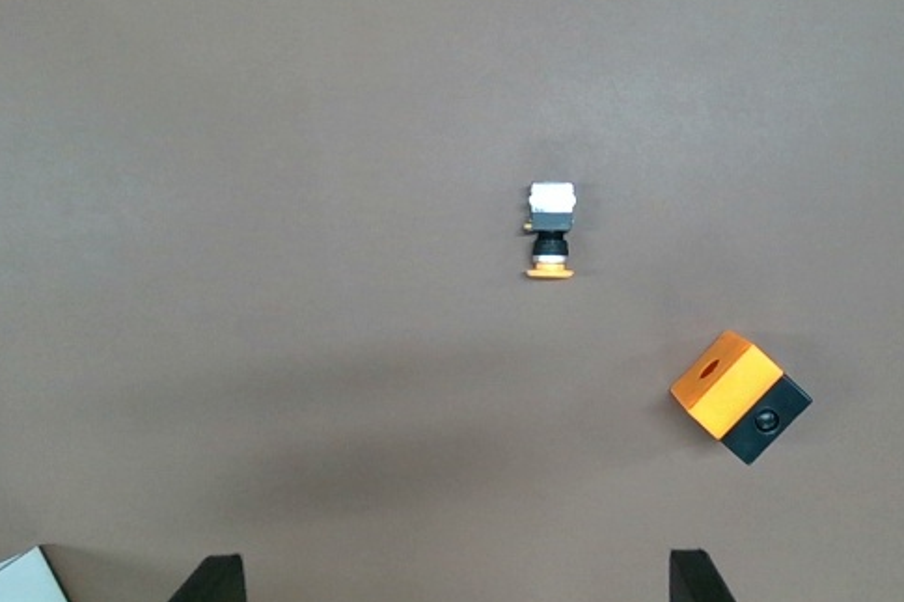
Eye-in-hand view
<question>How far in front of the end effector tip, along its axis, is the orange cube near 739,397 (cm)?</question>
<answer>Roughly 37.3 cm.</answer>
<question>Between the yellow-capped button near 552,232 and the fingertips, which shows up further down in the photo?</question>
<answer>The fingertips.</answer>
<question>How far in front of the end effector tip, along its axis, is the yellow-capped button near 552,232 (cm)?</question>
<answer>Roughly 43.0 cm.</answer>
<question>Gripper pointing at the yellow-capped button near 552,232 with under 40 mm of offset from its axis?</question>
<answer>No.</answer>
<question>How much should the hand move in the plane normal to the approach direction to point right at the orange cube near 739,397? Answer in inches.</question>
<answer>Right: 7.5 in; down: 2.2 in.</answer>
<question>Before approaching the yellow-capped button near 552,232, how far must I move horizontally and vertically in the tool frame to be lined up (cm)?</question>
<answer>Right: 5.3 cm; up: 6.8 cm.</answer>
